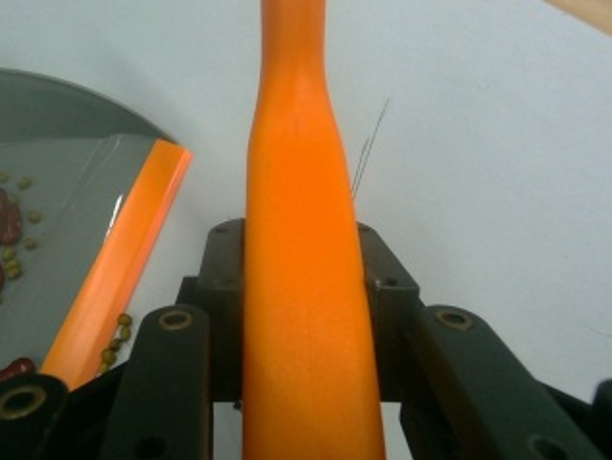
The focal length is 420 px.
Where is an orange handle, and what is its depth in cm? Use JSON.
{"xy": [312, 420], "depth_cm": 6.4}
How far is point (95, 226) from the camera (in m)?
0.174
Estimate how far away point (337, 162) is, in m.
0.092
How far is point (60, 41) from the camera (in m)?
0.230
